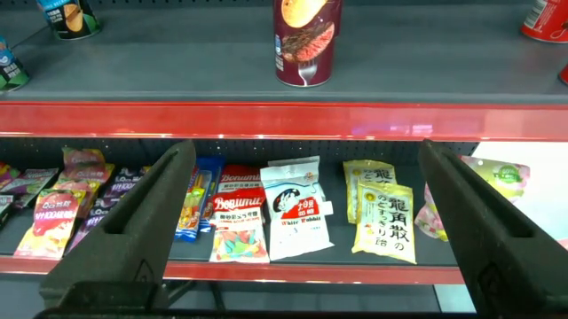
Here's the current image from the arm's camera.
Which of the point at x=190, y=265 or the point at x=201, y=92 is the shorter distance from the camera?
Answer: Closer: the point at x=201, y=92
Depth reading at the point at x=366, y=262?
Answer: 0.605 m.
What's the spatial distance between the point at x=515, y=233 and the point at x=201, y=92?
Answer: ~0.293 m
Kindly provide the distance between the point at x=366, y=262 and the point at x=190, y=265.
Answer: Around 0.371 m, point to point.
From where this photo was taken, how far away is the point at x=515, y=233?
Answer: Approximately 0.083 m.
